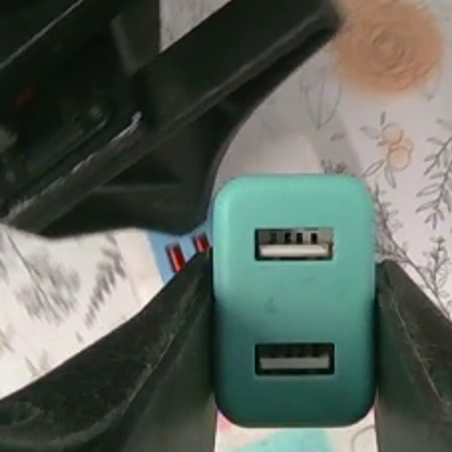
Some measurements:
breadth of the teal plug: 25 millimeters
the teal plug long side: 39 millimeters
